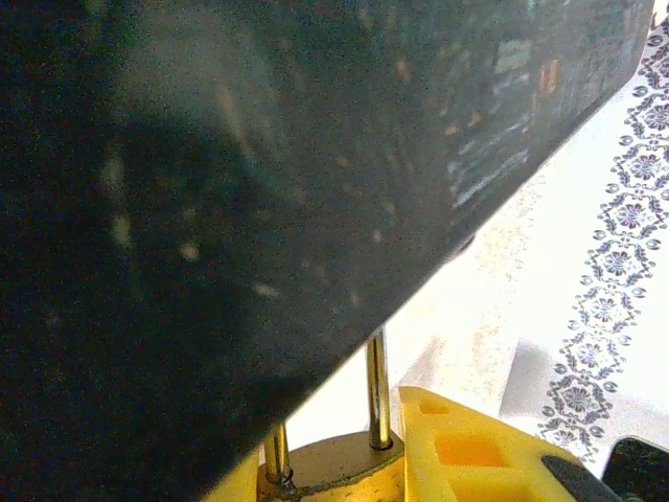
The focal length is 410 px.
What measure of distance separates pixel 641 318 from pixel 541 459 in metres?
0.548

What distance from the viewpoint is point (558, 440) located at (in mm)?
529

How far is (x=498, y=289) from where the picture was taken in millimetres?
375

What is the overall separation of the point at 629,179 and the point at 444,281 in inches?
15.44

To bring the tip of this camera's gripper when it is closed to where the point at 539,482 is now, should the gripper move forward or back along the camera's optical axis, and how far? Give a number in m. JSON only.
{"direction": "back", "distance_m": 0.037}

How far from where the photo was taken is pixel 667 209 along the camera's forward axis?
47.9 centimetres

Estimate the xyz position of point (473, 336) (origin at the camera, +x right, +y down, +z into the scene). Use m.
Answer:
(0.121, 0.072, 0.347)

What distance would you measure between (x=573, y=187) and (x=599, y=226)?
0.197 ft

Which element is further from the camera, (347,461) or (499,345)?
(499,345)

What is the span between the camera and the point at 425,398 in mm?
82

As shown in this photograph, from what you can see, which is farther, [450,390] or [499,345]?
[499,345]

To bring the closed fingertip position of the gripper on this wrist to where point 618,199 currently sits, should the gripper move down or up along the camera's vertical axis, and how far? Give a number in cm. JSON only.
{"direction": "up", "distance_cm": 10.0}

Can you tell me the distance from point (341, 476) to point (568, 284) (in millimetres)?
556

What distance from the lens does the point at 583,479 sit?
57mm

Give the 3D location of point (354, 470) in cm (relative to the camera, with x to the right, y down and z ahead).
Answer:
(0.5, 4.1, 7.7)

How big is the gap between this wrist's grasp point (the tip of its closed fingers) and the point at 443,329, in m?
0.213

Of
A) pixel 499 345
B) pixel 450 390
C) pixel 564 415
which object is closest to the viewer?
pixel 450 390

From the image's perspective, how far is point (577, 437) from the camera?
516 mm

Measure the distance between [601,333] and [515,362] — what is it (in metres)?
0.113

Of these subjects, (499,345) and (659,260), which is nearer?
(499,345)

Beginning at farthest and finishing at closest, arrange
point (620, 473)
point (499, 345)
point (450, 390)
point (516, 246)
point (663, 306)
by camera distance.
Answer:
point (663, 306) → point (499, 345) → point (516, 246) → point (450, 390) → point (620, 473)

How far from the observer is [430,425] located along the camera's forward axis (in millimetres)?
71

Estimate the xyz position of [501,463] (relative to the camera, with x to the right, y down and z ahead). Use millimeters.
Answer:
(27, 33, 63)

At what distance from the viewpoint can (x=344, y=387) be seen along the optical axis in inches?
8.02

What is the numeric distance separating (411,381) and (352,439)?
0.194m

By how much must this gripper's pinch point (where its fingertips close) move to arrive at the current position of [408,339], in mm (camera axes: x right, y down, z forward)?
(45, 18, 154)

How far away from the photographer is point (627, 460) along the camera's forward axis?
12.4cm
